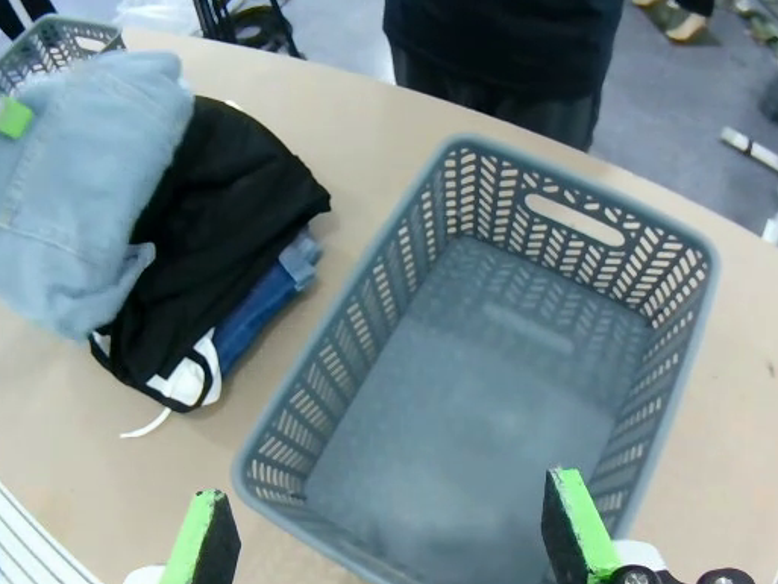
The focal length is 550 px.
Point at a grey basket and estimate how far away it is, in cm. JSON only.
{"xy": [499, 346], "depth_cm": 46.1}
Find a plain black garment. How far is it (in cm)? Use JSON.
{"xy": [527, 35], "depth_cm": 58.6}
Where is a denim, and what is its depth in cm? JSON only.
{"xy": [35, 211], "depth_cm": 30.0}
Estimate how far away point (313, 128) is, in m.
0.57
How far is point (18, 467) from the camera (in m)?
0.44
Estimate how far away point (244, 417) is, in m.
0.45
